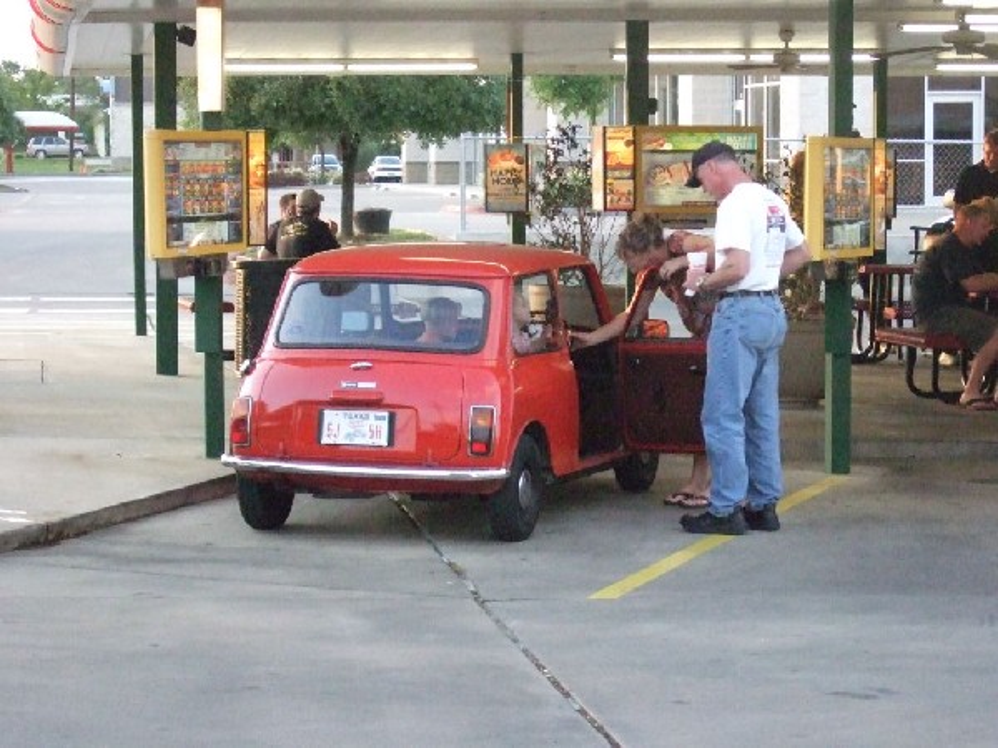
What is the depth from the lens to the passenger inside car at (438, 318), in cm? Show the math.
Edge pixels: (443, 296), (434, 346)
True span across the line of sight ≈ 25.5 cm
Apparent span = √((443 − 434)² + (346 − 296)²) = 51 px
Focal length ≈ 2180 px
Depth = focal length × true span / apparent span = 2180 × 25.5 / 51 = 1090.0 cm
